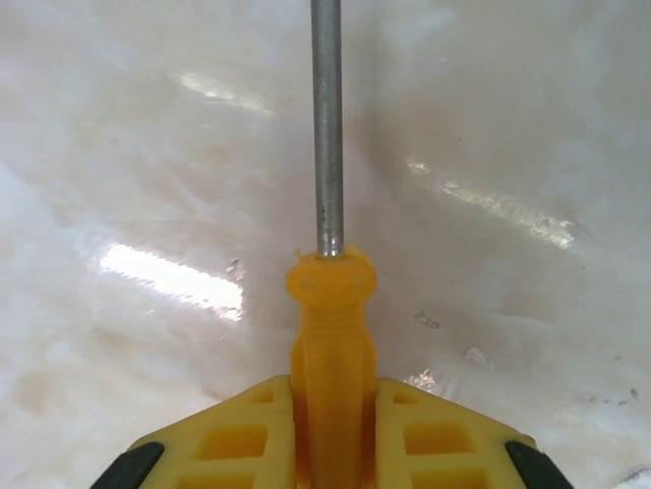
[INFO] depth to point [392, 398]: 8.0 cm.
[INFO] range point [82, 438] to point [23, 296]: 4.5 cm.
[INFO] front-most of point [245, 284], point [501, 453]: Point [501, 453].
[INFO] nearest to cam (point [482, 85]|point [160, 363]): Point [482, 85].
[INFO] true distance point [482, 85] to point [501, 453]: 7.3 cm.
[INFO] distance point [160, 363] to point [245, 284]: 3.4 cm.
